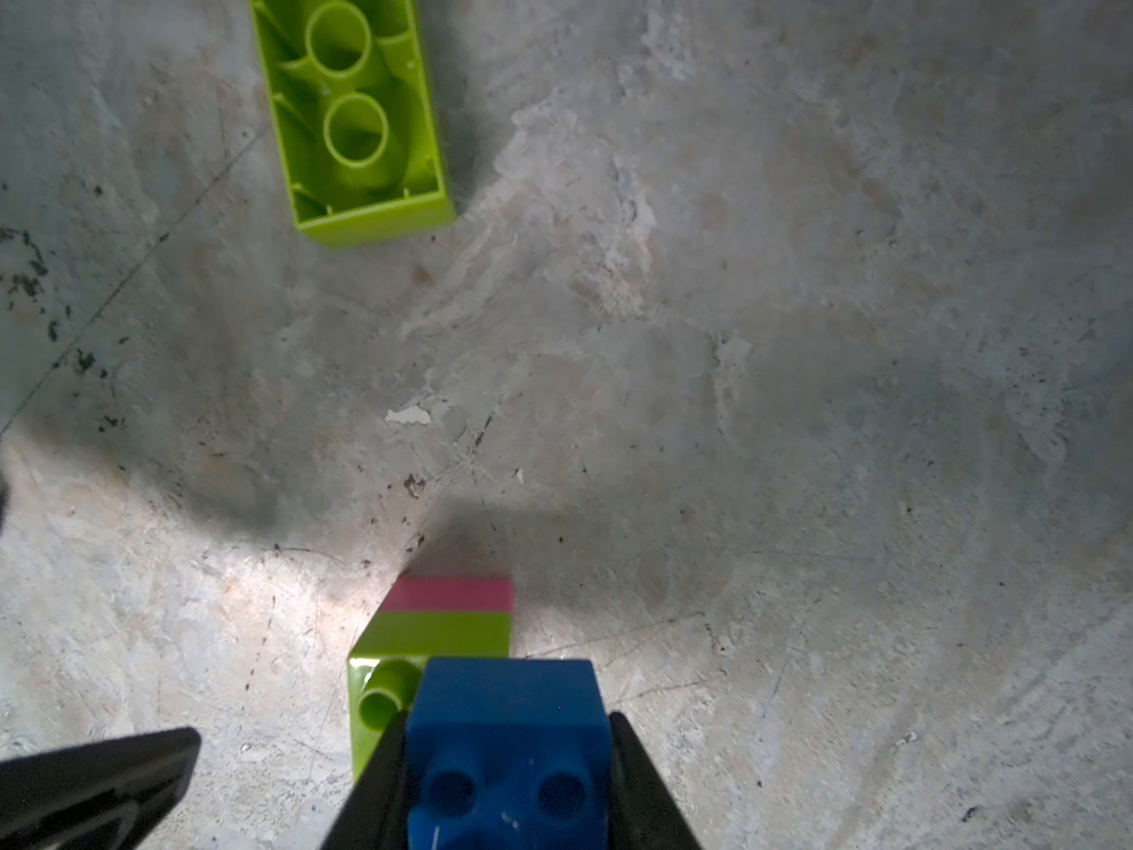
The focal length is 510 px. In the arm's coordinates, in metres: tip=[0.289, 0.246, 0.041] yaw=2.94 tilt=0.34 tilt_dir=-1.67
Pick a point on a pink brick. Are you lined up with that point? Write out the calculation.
Pink brick: at (455, 593)
Spot straight below the gripper: (500, 741)
Gap right in the image ≈ -0.012 m
Gap up in the image ≈ 0.014 m
Image right, in the arm's axes = (cos(yaw), sin(yaw)) = (cos(2.94), sin(2.94)) = (-0.980, 0.200)
Image up, in the arm's axes = (-sin(yaw), cos(yaw)) = (-0.200, -0.980)
Move = gap right × image right + gap up × image up = -0.012 × (-0.980, 0.200) + 0.014 × (-0.200, -0.980) = (0.009, -0.016) m
Goal = tip + move = (0.289, 0.246) + (0.009, -0.016) = (0.298, 0.230) m
Distance to move = √(0.009² + (-0.016)²) = 0.018 m
Lined up (within 0.02 m)? 0.018 < 0.02, so yes
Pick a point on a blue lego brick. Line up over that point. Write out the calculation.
Blue lego brick: at (508, 756)
Spot straight below the gripper: (500, 741)
Gap right in the image ≈ 0.002 m
Gap up in the image ≈ 0.011 m, ignoring height (the point only appears below the landing spot because of the viewpoint)
Image right, in the arm's axes = (cos(yaw), sin(yaw)) = (cos(2.94), sin(2.94)) = (-0.980, 0.200)
Image up, in the arm's axes = (-sin(yaw), cos(yaw)) = (-0.200, -0.980)
Move = gap right × image right + gap up × image up = 0.002 × (-0.980, 0.200) + 0.011 × (-0.200, -0.980) = (-0.004, -0.010) m
Goal = tip + move = (0.289, 0.246) + (-0.004, -0.010) = (0.285, 0.236) m
Distance to move = √((-0.004)² + (-0.010)²) = 0.011 m
Already lined up (within 0.02 m)? 0.011 < 0.02, so yes
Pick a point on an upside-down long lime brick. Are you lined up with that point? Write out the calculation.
Upside-down long lime brick: at (360, 127)
Spot straight below the gripper: (500, 741)
Gap right in the image ≈ -0.031 m
Gap up in the image ≈ 0.110 m
Image right, in the arm's axes = (cos(yaw), sin(yaw)) = (cos(2.94), sin(2.94)) = (-0.980, 0.200)
Image up, in the arm's axes = (-sin(yaw), cos(yaw)) = (-0.200, -0.980)
Move = gap right × image right + gap up × image up = -0.031 × (-0.980, 0.200) + 0.110 × (-0.200, -0.980) = (0.008, -0.114) m
Goal = tip + move = (0.289, 0.246) + (0.008, -0.114) = (0.297, 0.132) m
Distance to move = √(0.008² + (-0.114)²) = 0.114 m
Lined up (within 0.02 m)? 0.114 ≥ 0.02, so no
